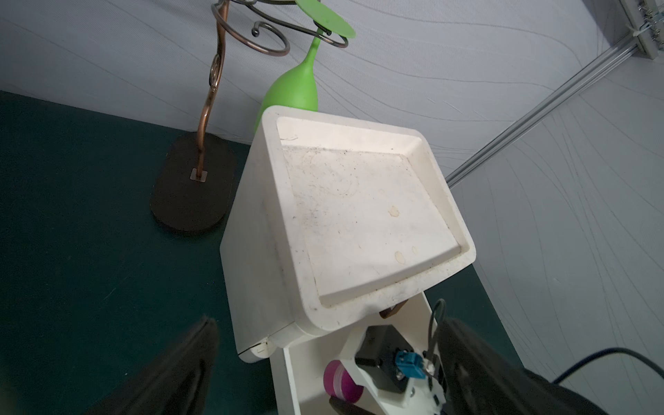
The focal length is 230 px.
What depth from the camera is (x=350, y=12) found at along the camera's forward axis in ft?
1.285

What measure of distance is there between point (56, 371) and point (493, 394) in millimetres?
416

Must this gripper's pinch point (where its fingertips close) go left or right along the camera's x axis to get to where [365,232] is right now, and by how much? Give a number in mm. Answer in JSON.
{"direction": "right", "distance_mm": 39}

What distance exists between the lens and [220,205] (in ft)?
1.396

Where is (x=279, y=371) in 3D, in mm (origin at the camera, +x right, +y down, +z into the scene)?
(-53, 173, 252)

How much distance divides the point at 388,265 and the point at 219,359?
27.5 centimetres

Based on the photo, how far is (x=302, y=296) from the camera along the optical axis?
0.171 m

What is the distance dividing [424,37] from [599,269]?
2.129 ft

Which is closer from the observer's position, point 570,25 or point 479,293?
point 570,25

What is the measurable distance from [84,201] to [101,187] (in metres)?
0.030

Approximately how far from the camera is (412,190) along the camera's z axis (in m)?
0.333

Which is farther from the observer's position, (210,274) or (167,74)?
(167,74)

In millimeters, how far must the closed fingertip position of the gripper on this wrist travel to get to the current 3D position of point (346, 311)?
94

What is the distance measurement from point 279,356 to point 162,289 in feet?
0.690

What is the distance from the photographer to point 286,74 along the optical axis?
0.953 feet

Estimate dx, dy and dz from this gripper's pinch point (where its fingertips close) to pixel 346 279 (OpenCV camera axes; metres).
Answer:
(0.016, 0.015, 0.112)

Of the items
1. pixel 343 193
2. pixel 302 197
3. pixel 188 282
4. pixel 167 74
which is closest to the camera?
pixel 302 197

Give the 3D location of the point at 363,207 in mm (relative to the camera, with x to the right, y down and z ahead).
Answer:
(40, 7, 264)

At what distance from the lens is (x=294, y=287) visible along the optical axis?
17.7 cm

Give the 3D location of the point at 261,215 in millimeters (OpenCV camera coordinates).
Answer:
(-65, 12, 226)

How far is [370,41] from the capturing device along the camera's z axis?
1.433 ft

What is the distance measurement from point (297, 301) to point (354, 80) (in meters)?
0.456

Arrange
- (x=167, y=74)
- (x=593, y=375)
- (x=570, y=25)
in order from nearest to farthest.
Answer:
(x=167, y=74)
(x=570, y=25)
(x=593, y=375)

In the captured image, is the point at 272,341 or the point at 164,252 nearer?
the point at 272,341

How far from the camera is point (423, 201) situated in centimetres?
33.2

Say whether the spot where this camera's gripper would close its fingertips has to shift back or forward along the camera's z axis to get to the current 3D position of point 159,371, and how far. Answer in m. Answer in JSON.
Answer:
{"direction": "back", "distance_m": 0.028}

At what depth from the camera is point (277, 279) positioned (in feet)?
0.671
